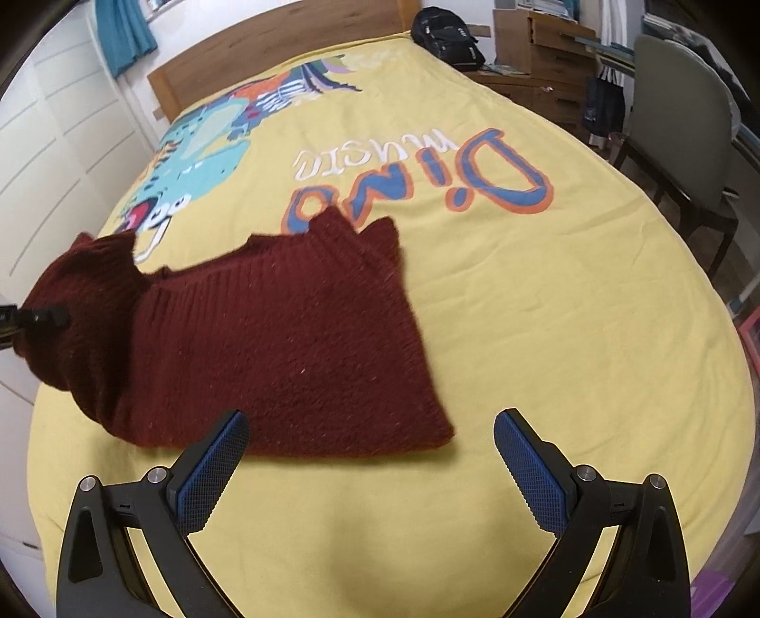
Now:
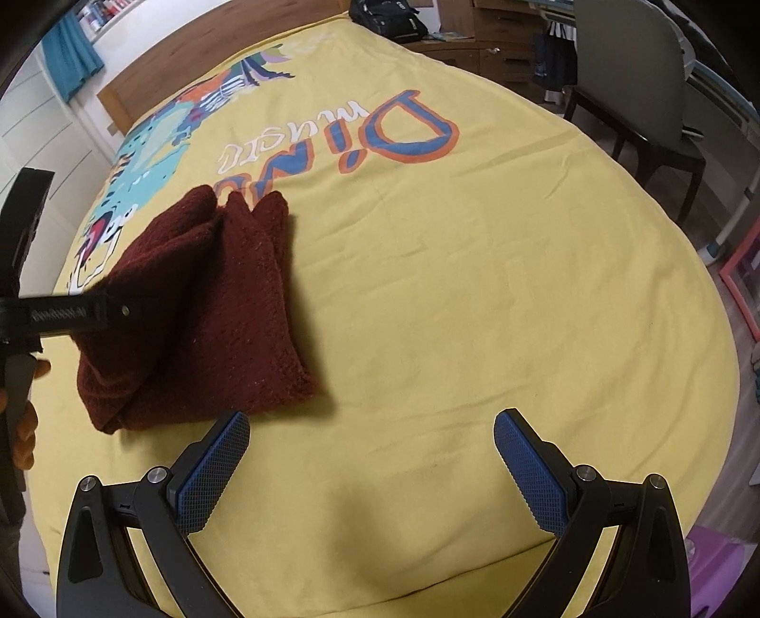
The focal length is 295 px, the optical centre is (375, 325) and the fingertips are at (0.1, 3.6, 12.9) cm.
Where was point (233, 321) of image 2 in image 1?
[354, 355]
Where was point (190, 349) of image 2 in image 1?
[297, 378]
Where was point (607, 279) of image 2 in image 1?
[674, 345]
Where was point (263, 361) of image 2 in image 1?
[397, 403]
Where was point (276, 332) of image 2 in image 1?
[423, 374]
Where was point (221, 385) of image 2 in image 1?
[337, 423]
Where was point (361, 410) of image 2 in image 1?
[489, 457]
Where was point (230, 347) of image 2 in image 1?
[351, 383]
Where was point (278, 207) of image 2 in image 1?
[394, 235]
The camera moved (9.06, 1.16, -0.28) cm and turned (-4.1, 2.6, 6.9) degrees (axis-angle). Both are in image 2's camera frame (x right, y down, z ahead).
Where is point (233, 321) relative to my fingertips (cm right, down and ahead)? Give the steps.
Match in image 1: (354, 355)
Lens distortion: too large to triangulate
Depth by eye ≈ 22.3 cm
Right of the camera ≈ -11.8 cm
Down from the camera ≈ -0.3 cm
From the fingertips = (right, down, depth) − fingertips = (-11.8, -0.3, 22.3) − (0.1, 3.6, 12.9) = (-11.9, -3.9, 9.4) cm
Between the fingers? no
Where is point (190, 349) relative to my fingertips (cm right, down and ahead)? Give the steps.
Match in image 1: (297, 378)
Lens distortion: too large to triangulate
Depth by eye ≈ 22.2 cm
Right of the camera ≈ -16.3 cm
Down from the camera ≈ 2.1 cm
From the fingertips = (right, down, depth) − fingertips = (-16.3, 2.1, 22.2) − (0.1, 3.6, 12.9) = (-16.4, -1.5, 9.3) cm
Between the fingers? no
